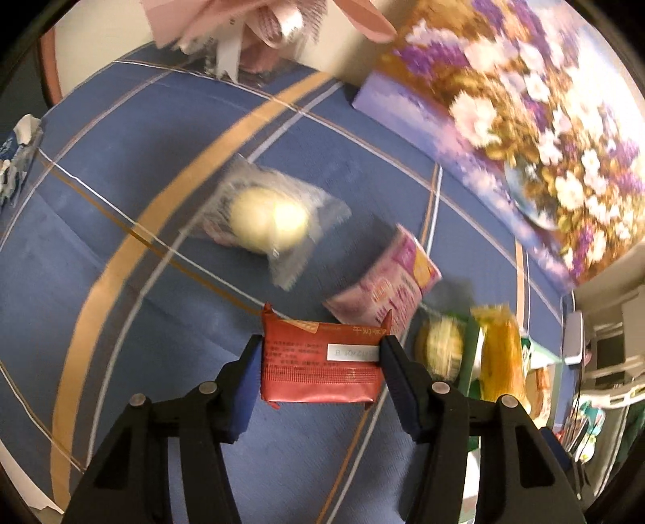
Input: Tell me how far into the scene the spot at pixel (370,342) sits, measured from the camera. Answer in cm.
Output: Roughly 11.7 cm from the viewpoint.
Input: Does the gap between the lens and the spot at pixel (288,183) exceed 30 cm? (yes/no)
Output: no
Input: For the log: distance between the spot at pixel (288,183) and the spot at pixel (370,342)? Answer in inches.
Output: It's about 4.6 in.
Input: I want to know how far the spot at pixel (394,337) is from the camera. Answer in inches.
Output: It's roughly 4.5 in from the lens.
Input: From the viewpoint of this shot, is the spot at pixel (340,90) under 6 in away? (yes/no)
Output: no
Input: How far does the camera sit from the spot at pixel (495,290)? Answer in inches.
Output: Somewhere near 10.7 in.
